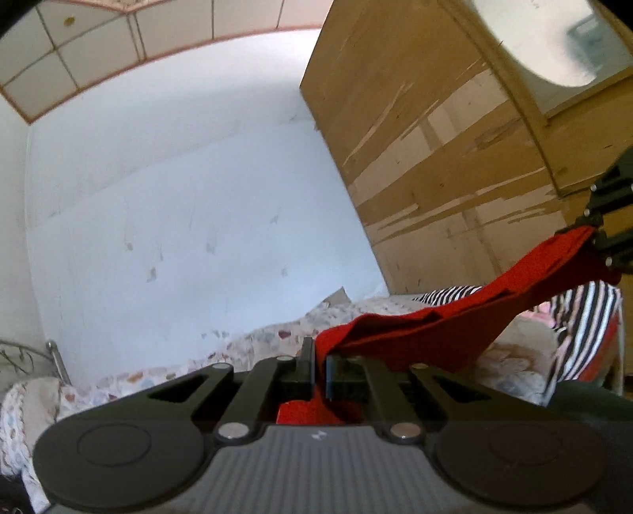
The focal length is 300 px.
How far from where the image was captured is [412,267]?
159.2 cm

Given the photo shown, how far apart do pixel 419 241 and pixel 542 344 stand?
43.29 inches

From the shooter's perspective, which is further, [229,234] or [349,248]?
[349,248]

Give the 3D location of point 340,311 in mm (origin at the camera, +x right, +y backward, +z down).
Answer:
(75, -1077, 138)

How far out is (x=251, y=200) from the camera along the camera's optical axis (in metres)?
1.780

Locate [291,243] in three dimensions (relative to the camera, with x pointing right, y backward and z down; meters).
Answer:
(-0.176, -1.819, -0.190)

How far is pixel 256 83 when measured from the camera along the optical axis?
6.093 feet

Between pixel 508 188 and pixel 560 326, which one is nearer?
pixel 560 326

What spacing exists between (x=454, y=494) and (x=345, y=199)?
1978 millimetres

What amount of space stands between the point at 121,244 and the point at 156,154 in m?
0.647

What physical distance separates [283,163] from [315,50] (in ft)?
2.700

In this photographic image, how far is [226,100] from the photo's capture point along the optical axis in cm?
178.9

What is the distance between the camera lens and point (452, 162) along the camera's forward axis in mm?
1023

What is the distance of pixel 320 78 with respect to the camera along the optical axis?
5.261 feet

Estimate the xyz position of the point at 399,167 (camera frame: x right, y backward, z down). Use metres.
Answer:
(0.392, -1.341, -0.526)

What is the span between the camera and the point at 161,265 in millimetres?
1597

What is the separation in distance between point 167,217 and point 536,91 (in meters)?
1.928

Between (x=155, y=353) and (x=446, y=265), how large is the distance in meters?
1.692

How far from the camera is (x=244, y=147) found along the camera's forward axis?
70.71 inches

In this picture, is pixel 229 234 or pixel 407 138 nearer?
pixel 407 138

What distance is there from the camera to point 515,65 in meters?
0.570

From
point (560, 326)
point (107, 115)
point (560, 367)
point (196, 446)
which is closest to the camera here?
point (196, 446)

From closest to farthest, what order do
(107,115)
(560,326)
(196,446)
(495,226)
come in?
(196,446), (560,326), (495,226), (107,115)
